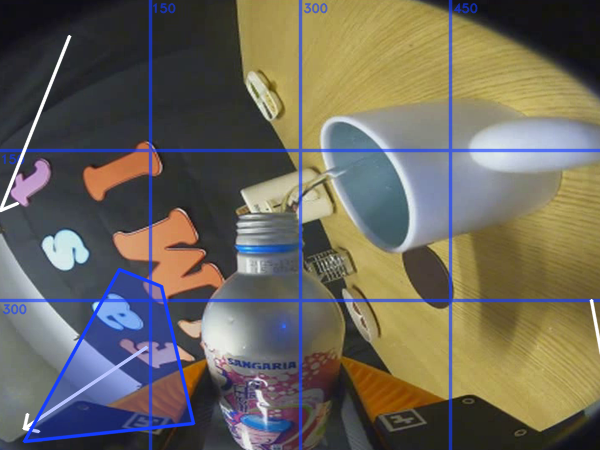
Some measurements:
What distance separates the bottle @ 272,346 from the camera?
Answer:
0.088 m.
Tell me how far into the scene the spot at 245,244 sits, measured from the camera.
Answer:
0.104 m.
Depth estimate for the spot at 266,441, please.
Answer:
0.089 m.
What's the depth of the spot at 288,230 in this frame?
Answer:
0.106 m.
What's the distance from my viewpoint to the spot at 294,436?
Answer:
0.092 m.
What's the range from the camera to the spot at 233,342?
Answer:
0.089 m.
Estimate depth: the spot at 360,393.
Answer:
0.087 m.
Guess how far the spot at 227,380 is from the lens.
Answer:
0.091 m.
